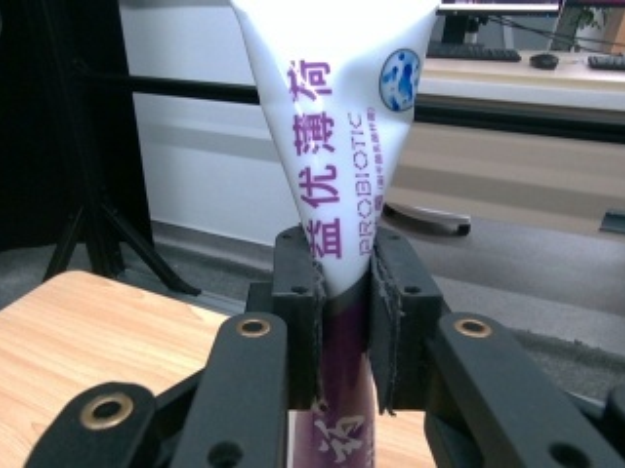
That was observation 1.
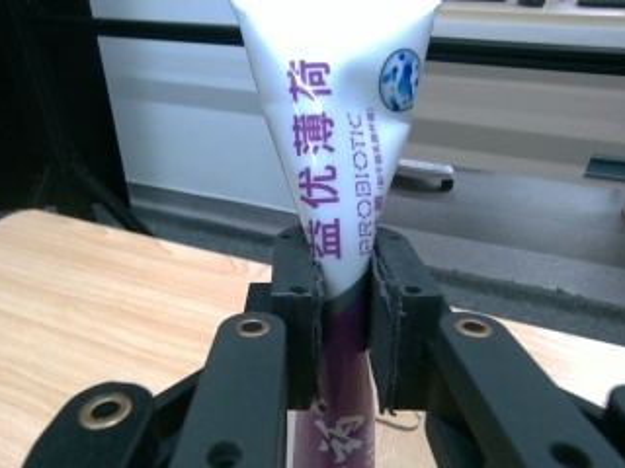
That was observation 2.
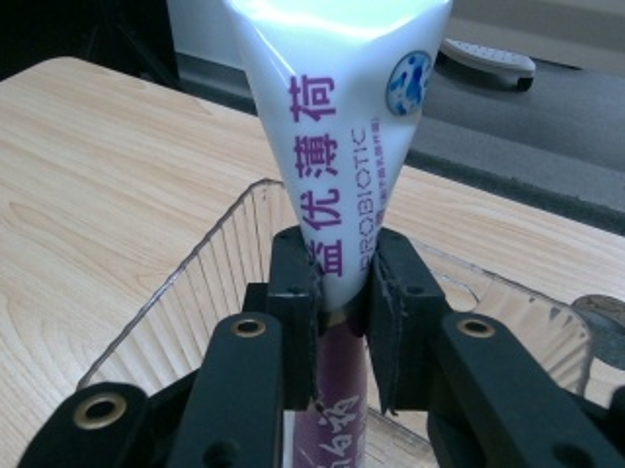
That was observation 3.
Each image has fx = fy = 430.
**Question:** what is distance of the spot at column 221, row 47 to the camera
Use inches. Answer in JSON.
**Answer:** {"value_in": 60.4}

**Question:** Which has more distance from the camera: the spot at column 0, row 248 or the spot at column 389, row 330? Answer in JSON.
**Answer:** {"value": "spot at column 0, row 248"}

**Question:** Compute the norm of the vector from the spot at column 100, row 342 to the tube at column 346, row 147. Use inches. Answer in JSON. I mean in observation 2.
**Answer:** {"value_in": 12.2}

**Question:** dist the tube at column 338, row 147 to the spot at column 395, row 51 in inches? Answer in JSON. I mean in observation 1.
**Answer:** {"value_in": 0.9}

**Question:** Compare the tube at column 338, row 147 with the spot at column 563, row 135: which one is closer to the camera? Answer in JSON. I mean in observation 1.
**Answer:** {"value": "tube at column 338, row 147"}

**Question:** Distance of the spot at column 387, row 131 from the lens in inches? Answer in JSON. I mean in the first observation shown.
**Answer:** {"value_in": 3.4}

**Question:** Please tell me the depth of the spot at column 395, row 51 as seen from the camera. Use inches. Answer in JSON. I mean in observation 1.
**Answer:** {"value_in": 3.3}

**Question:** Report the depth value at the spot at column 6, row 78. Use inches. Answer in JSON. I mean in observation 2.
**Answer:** {"value_in": 47.7}

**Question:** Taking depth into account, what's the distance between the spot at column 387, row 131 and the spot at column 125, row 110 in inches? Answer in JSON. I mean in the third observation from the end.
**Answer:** {"value_in": 57.6}

